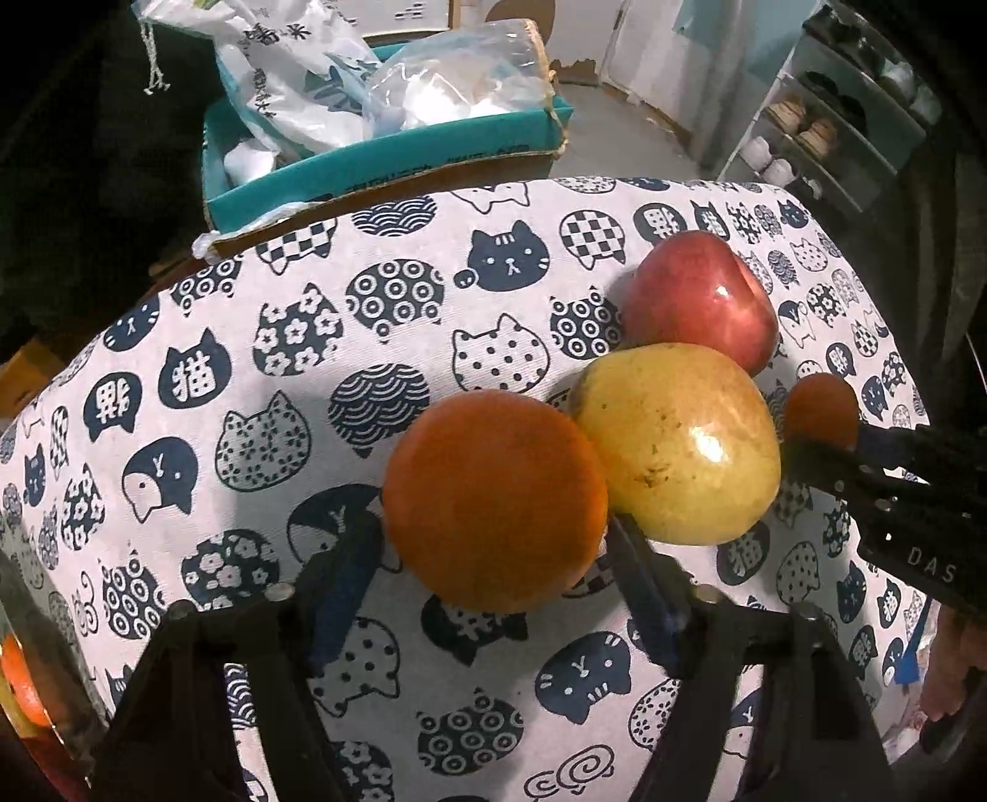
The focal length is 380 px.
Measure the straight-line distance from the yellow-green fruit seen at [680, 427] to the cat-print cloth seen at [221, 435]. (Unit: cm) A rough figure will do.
roughly 16 cm

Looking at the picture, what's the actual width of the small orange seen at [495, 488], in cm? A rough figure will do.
I'd estimate 6 cm.

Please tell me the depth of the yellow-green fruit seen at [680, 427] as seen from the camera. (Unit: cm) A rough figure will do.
Estimated at 10 cm.

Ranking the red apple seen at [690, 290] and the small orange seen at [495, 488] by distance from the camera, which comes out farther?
It would be the red apple.

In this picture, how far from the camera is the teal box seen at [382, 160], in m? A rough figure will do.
0.24 m from the camera.

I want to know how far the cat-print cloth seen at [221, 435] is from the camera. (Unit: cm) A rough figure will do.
12 cm from the camera.

